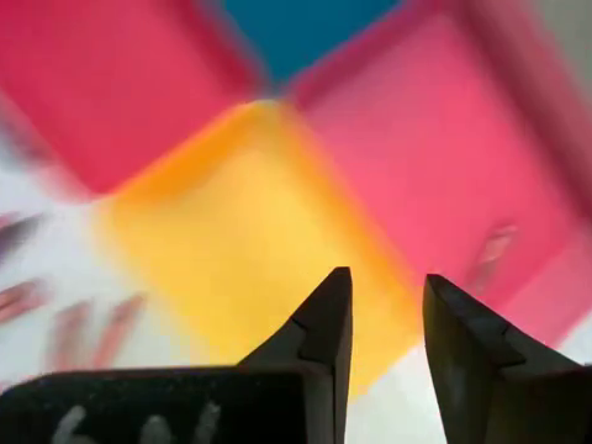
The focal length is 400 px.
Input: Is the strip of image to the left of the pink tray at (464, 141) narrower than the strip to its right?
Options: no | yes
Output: no
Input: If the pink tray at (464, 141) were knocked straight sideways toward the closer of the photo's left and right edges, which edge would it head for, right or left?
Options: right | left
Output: right
